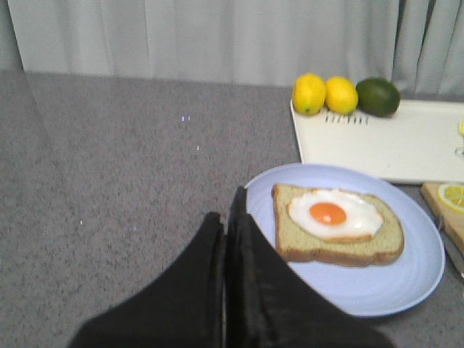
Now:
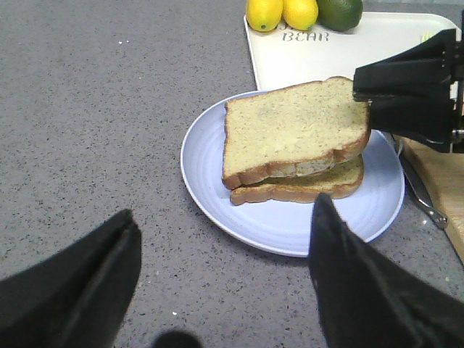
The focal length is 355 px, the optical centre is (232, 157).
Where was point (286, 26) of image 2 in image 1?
[328, 110]
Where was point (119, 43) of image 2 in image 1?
[182, 119]
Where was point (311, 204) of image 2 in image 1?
[353, 269]
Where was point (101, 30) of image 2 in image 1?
[167, 108]
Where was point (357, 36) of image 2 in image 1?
[395, 121]
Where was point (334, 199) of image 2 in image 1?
[375, 266]
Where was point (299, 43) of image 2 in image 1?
[340, 125]
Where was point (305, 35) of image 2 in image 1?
[346, 118]
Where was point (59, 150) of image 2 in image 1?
[128, 204]
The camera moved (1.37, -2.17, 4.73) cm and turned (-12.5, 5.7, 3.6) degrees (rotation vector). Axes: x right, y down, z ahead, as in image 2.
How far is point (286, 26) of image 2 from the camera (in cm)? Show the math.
In image 1: (328, 110)
Lens distortion: small
Without the rotation = (328, 110) rotated by (12.5, -5.7, -3.6) degrees = (289, 24)
Shift in x = 289 - 286 = 3 px, too small to triangulate
Depth ~ 61.6 cm
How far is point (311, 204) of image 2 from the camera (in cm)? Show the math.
In image 1: (353, 269)
Lens distortion: small
Without the rotation = (353, 269) rotated by (12.5, -5.7, -3.6) degrees = (315, 180)
Shift in y = 180 - 204 = -24 px
Pixels from centre = 180 - 157 = 23 px
Depth = (focal length * move down - pixels from centre * move ahead) / shift = (355 * (-2.17) - 23 * 4.73) / (-24) = (-770.35 - 108.79) / (-24) = -879.14 / (-24) = 36.6 cm
